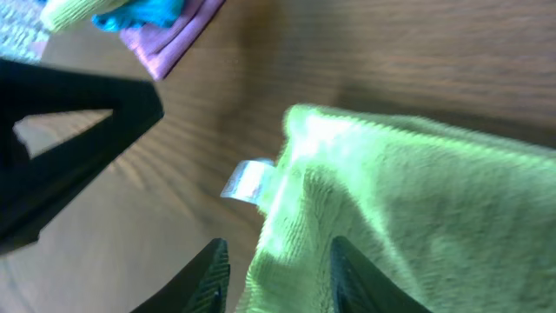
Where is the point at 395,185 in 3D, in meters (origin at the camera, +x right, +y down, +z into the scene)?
(0.044, 0.011, 0.102)

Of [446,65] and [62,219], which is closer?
[446,65]

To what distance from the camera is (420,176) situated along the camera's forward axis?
0.098 m

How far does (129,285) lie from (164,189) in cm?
8.6

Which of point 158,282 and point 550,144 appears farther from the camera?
point 158,282

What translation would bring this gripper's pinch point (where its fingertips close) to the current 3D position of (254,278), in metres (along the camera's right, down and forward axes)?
(-0.008, 0.017, 0.023)

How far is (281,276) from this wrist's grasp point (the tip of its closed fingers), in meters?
0.026

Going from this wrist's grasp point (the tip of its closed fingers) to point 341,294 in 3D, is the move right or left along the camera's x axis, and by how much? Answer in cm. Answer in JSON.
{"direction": "right", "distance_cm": 1.7}

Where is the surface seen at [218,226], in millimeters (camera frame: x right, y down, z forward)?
(-40, 50, 197)

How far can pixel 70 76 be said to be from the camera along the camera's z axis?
10.8cm

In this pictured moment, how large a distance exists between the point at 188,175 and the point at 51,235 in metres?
0.246

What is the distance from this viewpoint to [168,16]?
0.240 metres

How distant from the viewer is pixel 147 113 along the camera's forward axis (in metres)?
0.118

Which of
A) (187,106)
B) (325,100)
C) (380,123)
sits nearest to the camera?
(380,123)

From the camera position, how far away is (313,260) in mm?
115

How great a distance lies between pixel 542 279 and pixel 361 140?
0.068 meters

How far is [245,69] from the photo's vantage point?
22.1 cm

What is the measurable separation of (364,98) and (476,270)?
9.9cm

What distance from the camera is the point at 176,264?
0.693ft

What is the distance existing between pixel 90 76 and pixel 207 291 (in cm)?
9.5

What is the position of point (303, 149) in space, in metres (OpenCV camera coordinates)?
(0.012, -0.002, 0.123)

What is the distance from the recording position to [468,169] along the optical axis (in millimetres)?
91

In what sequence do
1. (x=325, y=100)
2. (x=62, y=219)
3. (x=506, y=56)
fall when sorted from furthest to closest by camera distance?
(x=62, y=219) > (x=325, y=100) > (x=506, y=56)

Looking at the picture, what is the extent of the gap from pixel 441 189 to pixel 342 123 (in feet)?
0.138

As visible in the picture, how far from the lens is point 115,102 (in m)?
0.116

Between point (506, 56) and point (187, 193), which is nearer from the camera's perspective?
point (506, 56)

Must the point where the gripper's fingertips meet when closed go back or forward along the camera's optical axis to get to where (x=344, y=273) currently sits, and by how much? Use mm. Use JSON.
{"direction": "back", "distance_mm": 23}
